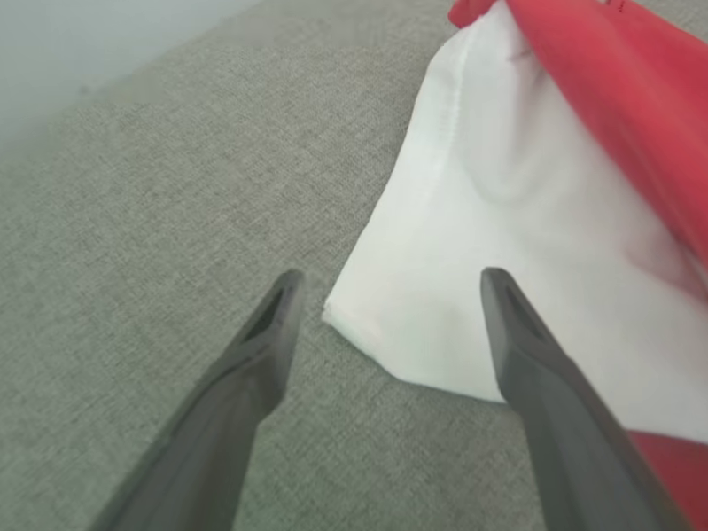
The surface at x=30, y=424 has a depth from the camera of 12.1cm.
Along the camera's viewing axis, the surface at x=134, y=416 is 12.1cm out.
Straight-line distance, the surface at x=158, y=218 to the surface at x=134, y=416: 6.8cm.
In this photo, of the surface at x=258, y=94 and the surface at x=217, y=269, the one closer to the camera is the surface at x=217, y=269.
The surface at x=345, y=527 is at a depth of 10.7cm.
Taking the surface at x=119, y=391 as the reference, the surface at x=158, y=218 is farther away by 3.2cm.
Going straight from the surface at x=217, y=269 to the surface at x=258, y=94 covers 9.0cm.
